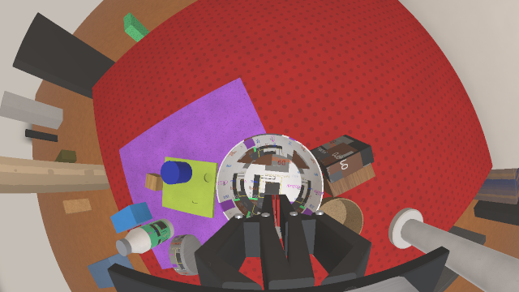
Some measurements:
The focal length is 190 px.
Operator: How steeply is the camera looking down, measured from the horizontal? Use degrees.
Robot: 80
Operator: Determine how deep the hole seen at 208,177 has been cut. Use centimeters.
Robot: 0.6
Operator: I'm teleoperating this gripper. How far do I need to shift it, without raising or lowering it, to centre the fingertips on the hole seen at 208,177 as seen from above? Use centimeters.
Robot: 14.0
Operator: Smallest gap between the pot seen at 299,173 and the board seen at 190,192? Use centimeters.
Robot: 4.7
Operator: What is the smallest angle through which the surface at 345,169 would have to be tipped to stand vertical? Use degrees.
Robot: 68
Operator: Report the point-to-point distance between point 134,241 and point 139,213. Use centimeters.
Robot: 10.3
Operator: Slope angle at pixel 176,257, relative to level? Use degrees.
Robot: 17
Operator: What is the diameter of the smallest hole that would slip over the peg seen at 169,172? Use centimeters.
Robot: 4.4
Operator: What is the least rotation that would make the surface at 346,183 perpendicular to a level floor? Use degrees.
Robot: 90
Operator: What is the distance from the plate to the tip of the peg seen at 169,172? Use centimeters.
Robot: 5.1
